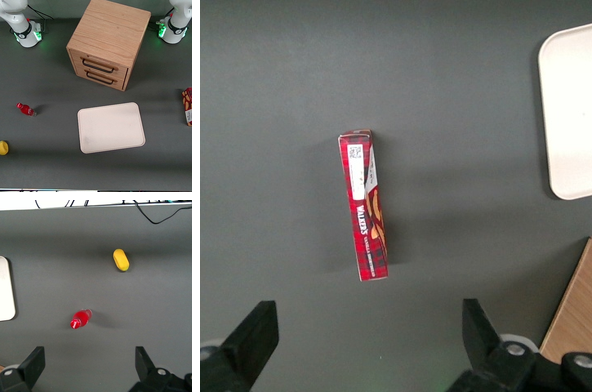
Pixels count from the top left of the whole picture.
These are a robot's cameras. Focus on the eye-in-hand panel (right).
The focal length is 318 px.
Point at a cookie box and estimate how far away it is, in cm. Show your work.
Location: (364, 204)
Endpoints: (353, 131), (376, 279)
Apparent size = √((376 - 353)² + (279 - 131)²) = 150 px
Actual size ≈ 21.5 cm
Distance from the camera = focal length · actual size / apparent size = 318 · 21.5 / 150 = 45.6 cm
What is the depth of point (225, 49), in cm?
47.1
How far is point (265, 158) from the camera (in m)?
0.52
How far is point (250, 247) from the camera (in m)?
0.56
